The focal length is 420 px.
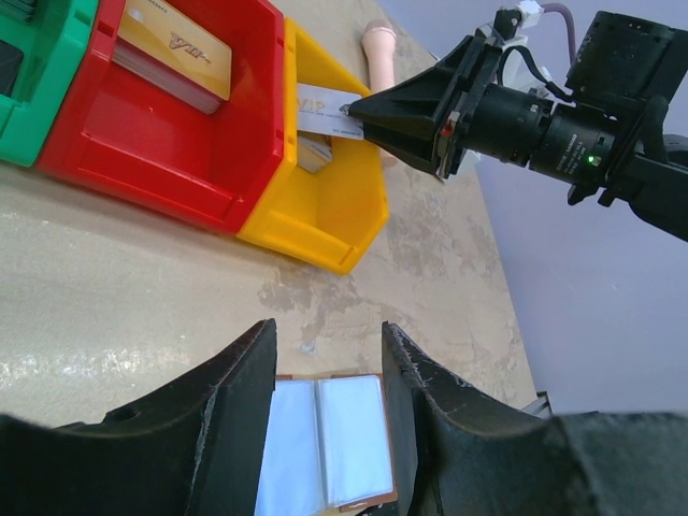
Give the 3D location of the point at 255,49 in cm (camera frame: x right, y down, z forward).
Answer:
(-7.5, -16.6, 32.7)

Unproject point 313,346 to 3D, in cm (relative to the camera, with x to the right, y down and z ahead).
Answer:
(-3.2, 7.3, 36.0)

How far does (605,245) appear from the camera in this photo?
0.717m

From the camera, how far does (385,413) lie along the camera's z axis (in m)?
0.367

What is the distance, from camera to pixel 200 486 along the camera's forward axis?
0.069 meters

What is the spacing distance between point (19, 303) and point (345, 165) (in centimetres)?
27.8

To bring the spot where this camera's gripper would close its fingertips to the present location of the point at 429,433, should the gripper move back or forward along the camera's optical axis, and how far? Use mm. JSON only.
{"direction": "back", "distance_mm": 83}

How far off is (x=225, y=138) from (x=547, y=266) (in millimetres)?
655

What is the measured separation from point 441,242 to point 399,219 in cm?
11.1

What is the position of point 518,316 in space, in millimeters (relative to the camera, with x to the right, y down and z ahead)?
(322, 105, 800)

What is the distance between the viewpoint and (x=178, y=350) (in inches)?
10.51

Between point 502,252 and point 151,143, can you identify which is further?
point 502,252

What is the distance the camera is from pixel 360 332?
0.414m

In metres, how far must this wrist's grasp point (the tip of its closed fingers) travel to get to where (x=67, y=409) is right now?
0.160

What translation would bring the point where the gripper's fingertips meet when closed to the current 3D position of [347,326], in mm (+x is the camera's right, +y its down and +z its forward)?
(5, 38, 255)

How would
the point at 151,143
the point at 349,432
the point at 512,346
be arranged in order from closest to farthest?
the point at 151,143
the point at 349,432
the point at 512,346

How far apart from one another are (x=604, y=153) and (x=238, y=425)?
32.7 cm

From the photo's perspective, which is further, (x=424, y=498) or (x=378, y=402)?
(x=378, y=402)

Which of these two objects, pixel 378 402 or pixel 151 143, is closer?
pixel 151 143

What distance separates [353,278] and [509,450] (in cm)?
38.9

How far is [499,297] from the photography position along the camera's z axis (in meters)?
0.748

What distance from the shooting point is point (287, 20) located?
330 mm

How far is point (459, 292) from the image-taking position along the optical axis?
24.47 inches

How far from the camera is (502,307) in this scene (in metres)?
0.743

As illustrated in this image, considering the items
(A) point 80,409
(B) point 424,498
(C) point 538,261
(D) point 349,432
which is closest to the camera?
(B) point 424,498

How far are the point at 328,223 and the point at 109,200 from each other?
0.188 meters

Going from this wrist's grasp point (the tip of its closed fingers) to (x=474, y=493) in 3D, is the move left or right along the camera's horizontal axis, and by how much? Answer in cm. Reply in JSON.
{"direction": "right", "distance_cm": 2.4}
